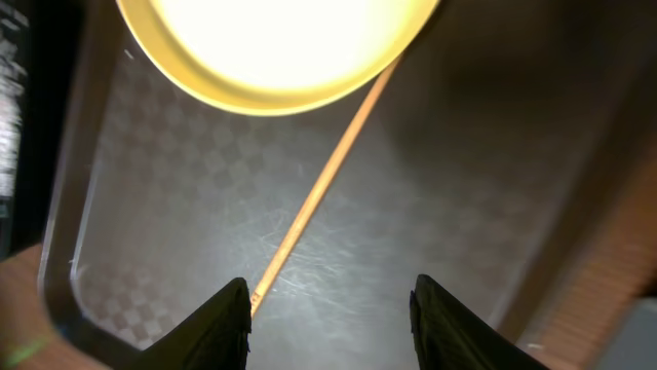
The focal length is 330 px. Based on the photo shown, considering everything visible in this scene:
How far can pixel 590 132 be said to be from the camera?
0.17 metres

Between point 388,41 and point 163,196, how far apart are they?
0.559ft

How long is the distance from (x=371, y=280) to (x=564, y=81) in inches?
5.77

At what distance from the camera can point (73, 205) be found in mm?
227

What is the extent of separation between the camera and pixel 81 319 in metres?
0.25

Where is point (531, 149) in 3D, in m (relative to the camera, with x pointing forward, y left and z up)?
(0.172, -0.107, 0.018)

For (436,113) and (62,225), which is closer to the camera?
(436,113)

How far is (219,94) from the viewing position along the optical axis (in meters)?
0.19

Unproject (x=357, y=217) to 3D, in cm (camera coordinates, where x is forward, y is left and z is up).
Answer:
(19.6, -1.9, -2.0)

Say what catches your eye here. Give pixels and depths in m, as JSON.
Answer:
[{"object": "brown serving tray", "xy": [441, 206], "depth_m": 0.186}, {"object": "chopstick", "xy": [318, 195], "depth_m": 0.198}, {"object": "yellow plate", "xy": [277, 41], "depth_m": 0.190}]

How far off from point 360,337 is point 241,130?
0.484 feet

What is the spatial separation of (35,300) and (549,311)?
1.182 feet

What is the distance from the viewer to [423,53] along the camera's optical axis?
177 mm

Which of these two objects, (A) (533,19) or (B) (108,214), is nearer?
(A) (533,19)

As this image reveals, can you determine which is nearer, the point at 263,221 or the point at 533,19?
the point at 533,19

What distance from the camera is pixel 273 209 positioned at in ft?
0.68

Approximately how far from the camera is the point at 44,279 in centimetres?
23.5

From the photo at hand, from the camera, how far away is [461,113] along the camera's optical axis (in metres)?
0.18
